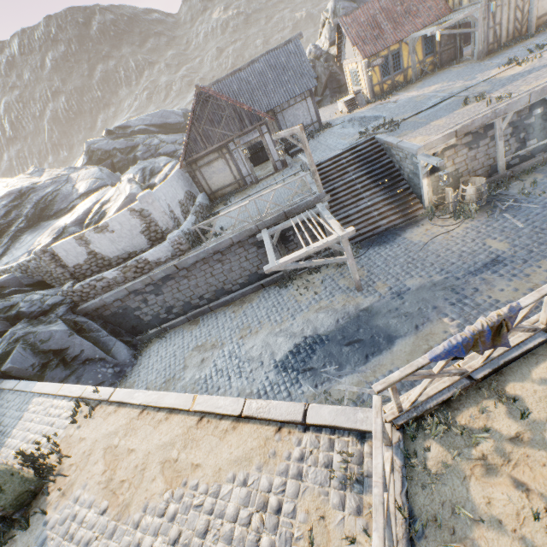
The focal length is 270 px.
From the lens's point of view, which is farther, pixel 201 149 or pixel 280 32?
pixel 280 32

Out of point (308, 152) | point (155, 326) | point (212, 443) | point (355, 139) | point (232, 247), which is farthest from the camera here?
point (355, 139)

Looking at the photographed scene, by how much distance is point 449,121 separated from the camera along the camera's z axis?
12.9m

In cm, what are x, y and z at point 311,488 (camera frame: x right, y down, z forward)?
(62, 348, 443)

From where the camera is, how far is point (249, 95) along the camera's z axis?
20.0 m

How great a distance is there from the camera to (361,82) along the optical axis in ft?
70.5

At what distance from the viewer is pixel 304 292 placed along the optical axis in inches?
514

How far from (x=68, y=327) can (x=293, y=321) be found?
10.9m

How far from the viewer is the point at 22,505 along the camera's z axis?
6301mm

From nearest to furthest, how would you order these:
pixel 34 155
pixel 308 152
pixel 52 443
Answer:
pixel 52 443 → pixel 308 152 → pixel 34 155

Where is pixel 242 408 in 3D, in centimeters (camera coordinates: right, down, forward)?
(-67, 290, 586)

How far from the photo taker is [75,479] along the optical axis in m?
6.42

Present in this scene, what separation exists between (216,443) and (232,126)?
1576cm

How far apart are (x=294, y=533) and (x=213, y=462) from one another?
1.99 metres

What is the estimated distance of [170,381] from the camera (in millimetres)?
12281

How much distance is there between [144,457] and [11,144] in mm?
109433

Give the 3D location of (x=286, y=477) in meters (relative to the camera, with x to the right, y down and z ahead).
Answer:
(0.23, 3.49, 4.69)

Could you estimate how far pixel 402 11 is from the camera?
1947cm

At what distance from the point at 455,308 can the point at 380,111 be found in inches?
605

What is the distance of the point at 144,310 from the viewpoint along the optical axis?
1481 centimetres

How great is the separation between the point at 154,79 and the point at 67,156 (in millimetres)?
32200

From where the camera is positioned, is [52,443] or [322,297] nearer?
[52,443]

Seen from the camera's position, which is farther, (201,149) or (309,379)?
(201,149)
